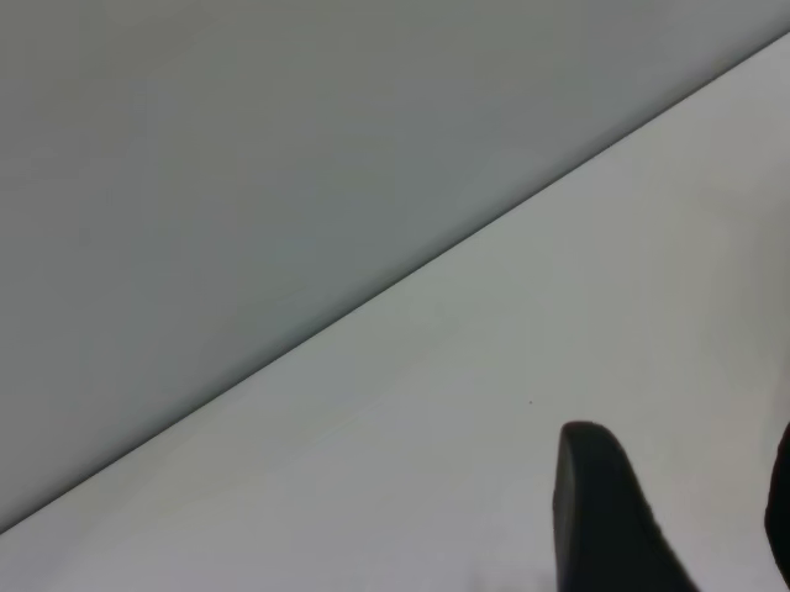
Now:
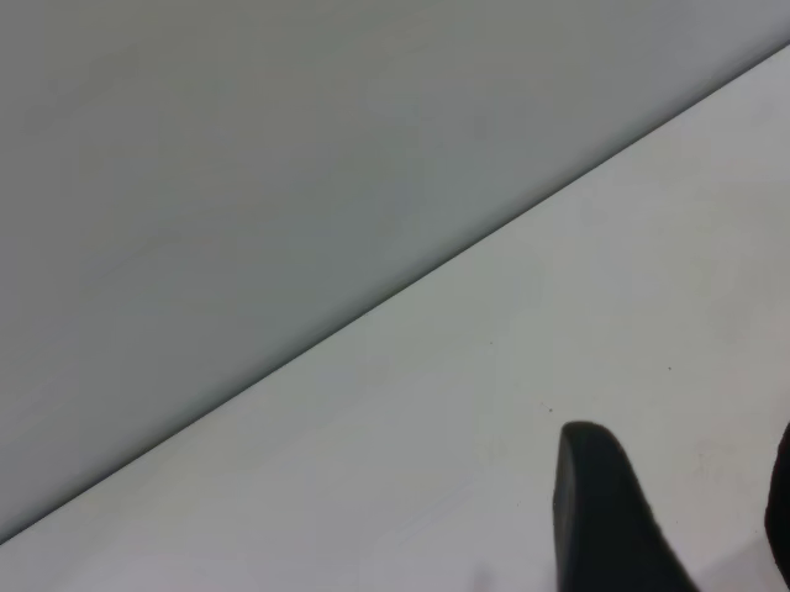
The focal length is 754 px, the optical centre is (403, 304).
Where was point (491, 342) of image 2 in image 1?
[481, 335]
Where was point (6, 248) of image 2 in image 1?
[3, 242]
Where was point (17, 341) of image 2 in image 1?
[14, 334]
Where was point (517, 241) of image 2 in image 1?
[506, 236]
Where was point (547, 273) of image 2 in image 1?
[535, 267]
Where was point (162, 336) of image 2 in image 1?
[156, 330]
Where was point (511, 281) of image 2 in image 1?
[500, 276]
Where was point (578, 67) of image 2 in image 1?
[564, 65]
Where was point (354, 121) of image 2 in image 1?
[345, 118]
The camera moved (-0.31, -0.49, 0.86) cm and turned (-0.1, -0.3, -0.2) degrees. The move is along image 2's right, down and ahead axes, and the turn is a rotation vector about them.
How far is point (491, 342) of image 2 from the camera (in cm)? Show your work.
In image 1: (481, 335)
Lens distortion: small
Corrected for the turn = (481, 335) rotated by (0.1, 0.3, 0.2) degrees = (485, 334)
Parallax in y = 334 - 342 = -8 px, too small to triangulate
Depth ≈ 48.7 cm
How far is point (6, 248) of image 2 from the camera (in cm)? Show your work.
In image 1: (3, 242)
Lens distortion: small
Corrected for the turn = (3, 242) rotated by (0.1, 0.3, 0.2) degrees = (8, 239)
Parallax in y = 239 - 248 = -9 px, too small to triangulate
Depth ≈ 36.1 cm
